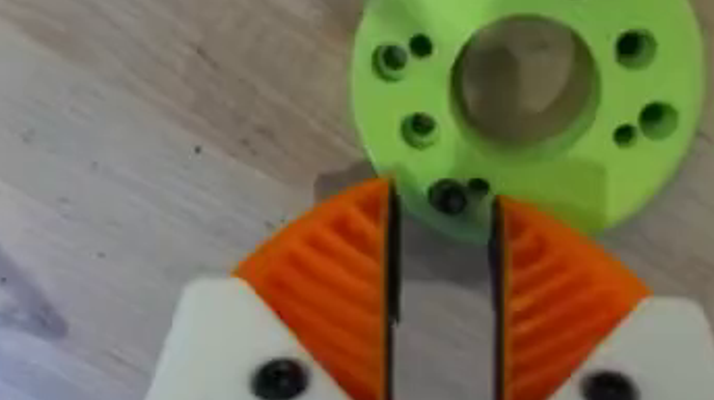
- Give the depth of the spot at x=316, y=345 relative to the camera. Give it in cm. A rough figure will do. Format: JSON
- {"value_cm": 15}
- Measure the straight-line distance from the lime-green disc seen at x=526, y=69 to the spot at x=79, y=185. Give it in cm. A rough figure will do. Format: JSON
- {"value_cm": 14}
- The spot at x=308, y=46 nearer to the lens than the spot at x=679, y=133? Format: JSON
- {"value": false}
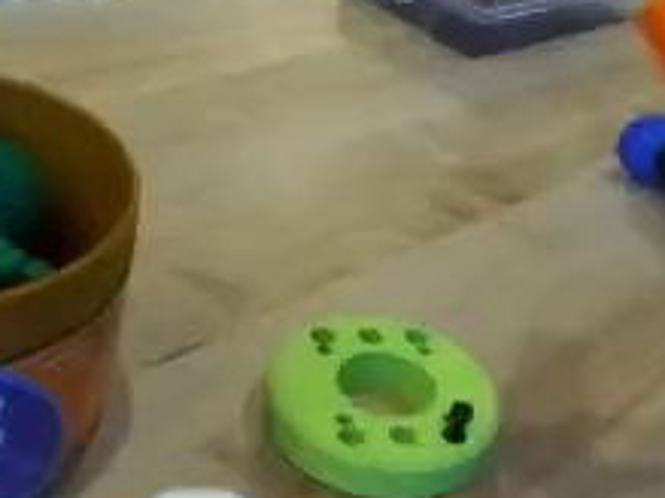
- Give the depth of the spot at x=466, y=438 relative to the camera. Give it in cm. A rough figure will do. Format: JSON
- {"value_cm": 40}
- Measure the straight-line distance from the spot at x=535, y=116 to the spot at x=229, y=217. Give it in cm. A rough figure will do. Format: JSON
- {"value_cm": 25}
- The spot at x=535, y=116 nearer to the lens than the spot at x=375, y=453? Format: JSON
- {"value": false}
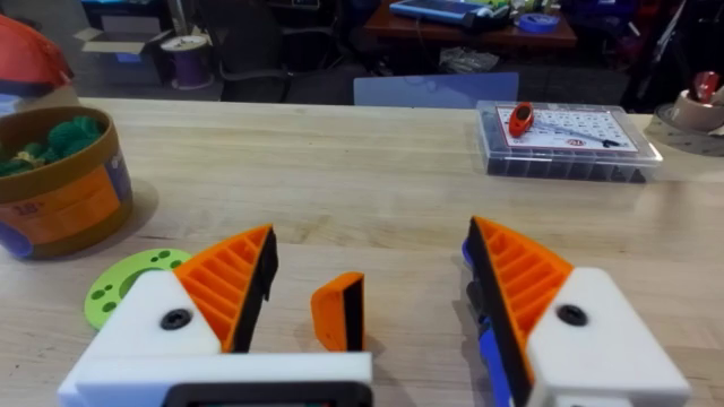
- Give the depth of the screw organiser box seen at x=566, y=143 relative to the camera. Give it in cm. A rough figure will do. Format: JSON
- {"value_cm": 49}
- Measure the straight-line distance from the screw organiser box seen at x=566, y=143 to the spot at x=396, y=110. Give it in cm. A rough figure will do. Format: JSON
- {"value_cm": 25}
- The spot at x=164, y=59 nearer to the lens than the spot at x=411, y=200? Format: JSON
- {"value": false}
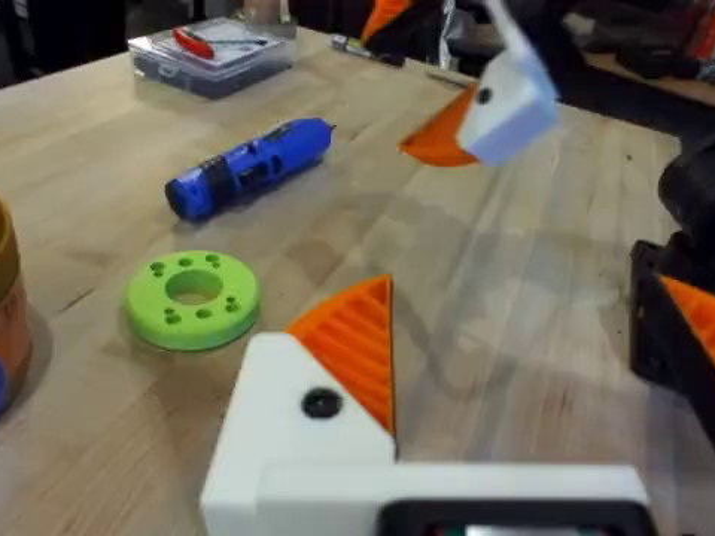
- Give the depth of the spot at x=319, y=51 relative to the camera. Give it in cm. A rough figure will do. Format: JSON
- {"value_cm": 91}
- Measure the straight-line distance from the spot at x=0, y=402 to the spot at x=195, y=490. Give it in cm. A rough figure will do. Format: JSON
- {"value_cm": 12}
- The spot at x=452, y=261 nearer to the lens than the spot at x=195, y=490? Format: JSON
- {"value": false}
